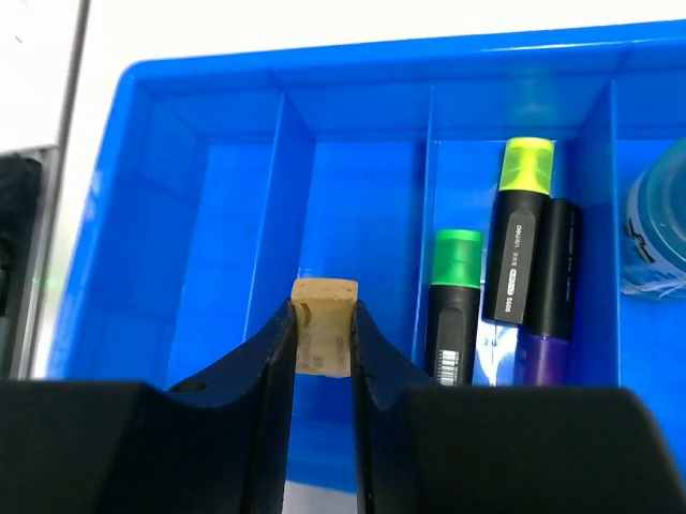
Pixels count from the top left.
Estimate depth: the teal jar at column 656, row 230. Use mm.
~160 mm.

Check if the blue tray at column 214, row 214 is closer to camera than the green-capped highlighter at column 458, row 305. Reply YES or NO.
NO.

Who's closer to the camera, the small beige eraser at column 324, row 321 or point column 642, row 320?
The small beige eraser at column 324, row 321.

